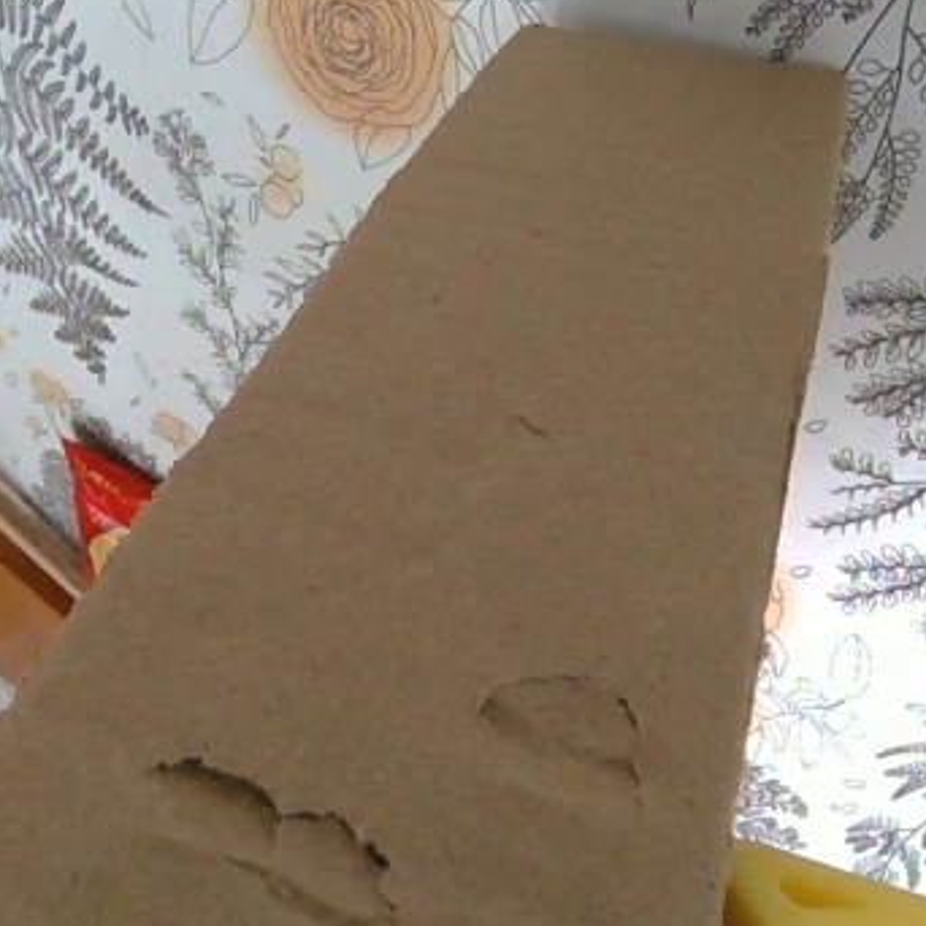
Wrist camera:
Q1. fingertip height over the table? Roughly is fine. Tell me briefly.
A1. The tips are 136 millimetres up.

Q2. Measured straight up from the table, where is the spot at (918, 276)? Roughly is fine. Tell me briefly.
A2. It's 0 millimetres up.

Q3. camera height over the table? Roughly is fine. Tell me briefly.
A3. It's 169 millimetres up.

